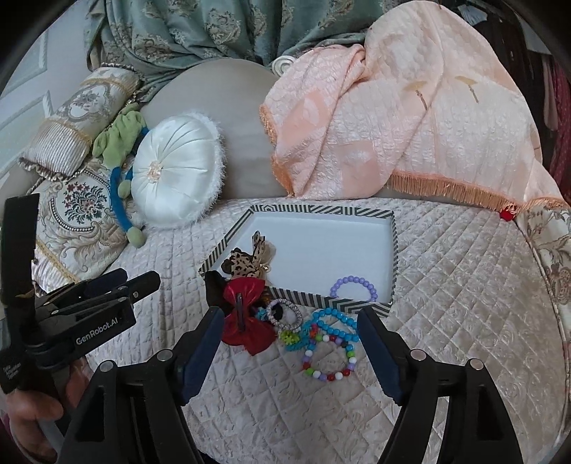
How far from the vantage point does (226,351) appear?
0.285 meters

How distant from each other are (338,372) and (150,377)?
0.226 m

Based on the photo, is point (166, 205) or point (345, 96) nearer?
point (345, 96)

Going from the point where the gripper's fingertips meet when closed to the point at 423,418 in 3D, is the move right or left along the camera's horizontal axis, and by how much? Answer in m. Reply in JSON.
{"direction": "right", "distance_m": 0.039}

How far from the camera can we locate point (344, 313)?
0.300 metres

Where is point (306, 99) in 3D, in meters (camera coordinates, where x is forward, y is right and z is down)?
(0.440, 0.047, -0.376)

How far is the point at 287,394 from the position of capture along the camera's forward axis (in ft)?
0.740

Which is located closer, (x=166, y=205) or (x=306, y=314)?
(x=306, y=314)

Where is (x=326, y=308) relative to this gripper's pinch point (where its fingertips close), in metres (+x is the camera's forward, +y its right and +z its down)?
(0.176, 0.055, 0.041)

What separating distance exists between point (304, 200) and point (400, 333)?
0.428m

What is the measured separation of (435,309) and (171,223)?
2.214ft

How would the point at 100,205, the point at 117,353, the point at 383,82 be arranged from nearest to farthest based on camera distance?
the point at 117,353 < the point at 383,82 < the point at 100,205

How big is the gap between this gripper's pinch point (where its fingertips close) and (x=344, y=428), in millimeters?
175

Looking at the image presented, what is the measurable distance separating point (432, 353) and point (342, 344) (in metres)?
0.125

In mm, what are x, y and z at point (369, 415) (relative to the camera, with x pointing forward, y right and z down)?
(184, 92, 179)

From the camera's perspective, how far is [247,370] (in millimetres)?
258

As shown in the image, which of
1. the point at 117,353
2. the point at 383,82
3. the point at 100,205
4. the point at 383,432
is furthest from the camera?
the point at 100,205

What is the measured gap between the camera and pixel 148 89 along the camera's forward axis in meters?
0.598

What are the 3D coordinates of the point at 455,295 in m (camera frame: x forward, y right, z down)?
(0.271, 0.266, 0.067)

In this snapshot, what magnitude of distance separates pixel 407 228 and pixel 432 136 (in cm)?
23.3

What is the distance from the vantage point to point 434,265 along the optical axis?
32.5 cm

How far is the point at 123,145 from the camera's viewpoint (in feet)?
2.027

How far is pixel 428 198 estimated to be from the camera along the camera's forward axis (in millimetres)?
463

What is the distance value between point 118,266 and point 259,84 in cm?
69.8

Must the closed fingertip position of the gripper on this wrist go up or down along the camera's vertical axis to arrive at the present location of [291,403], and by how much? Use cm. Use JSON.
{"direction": "down", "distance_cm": 14.0}

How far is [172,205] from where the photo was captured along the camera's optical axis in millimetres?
557

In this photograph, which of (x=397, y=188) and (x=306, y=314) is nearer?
(x=306, y=314)
